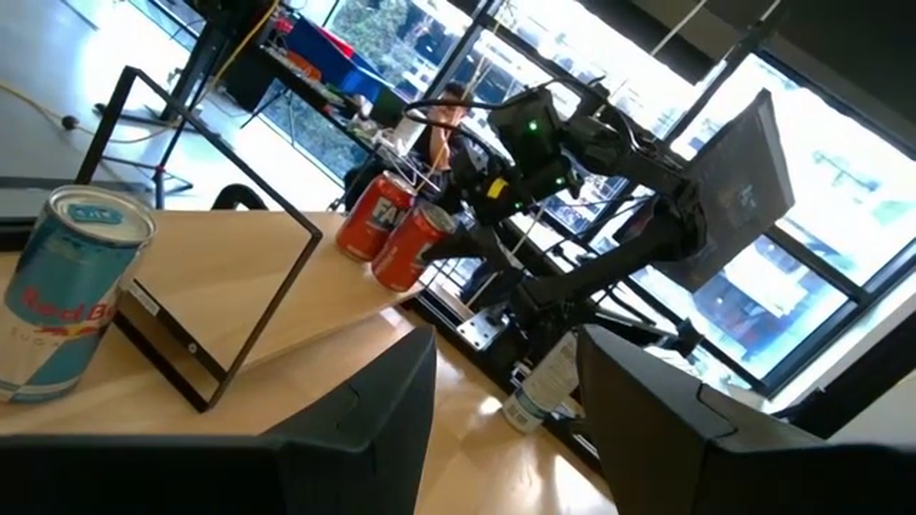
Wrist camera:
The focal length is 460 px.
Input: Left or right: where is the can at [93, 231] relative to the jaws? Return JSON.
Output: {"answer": "left"}
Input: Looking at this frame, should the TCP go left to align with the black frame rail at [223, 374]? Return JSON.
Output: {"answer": true}
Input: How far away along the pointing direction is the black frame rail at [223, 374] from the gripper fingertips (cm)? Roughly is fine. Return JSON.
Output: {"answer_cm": 20}
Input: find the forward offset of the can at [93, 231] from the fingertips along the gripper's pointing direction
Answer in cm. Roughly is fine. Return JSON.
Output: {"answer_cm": 14}
